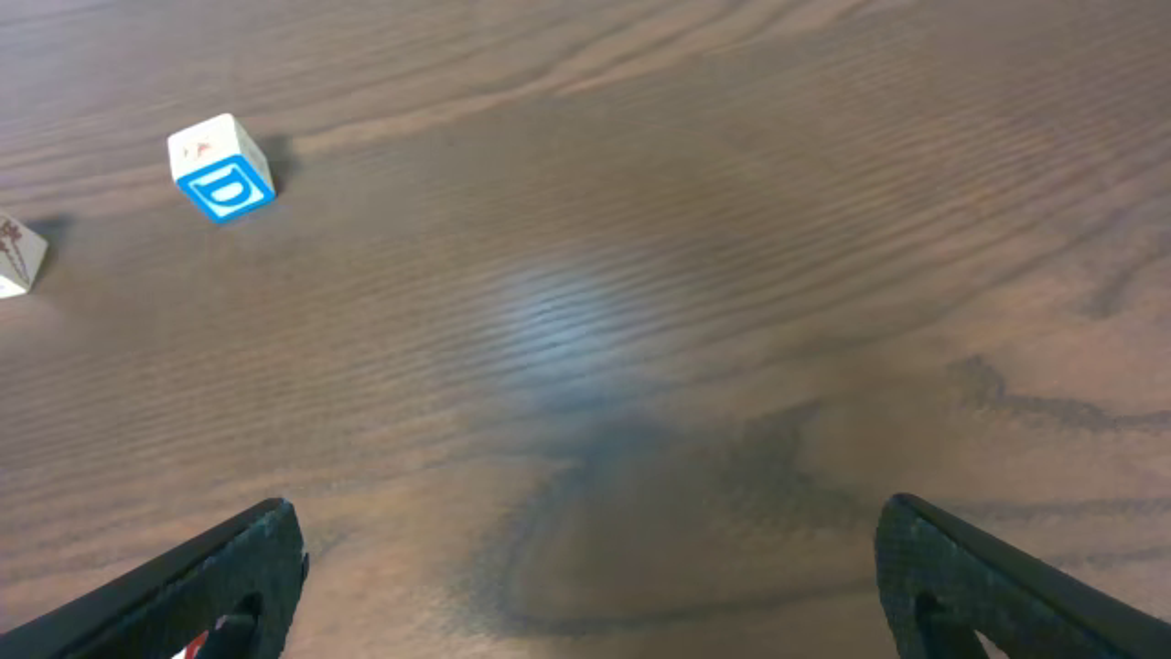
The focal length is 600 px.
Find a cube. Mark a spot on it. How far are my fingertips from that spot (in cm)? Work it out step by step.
Where the fingertips would meet: at (578, 545), depth ≈ 9.5 cm
Cube: at (222, 174), depth ≈ 25.4 cm
Ahead = object depth - fingertip depth = 25.4 - 9.5 = 15.9 cm
Right of the fingertips ≈ -15.4 cm
Down from the fingertips ≈ -10.0 cm
Total distance = √(ahead² + right² + down²) = √(15.9² + (-15.4)² + (-10.0)²) = 24.3 cm
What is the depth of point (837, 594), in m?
0.166
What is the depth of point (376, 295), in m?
0.239
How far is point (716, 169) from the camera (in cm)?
24.9
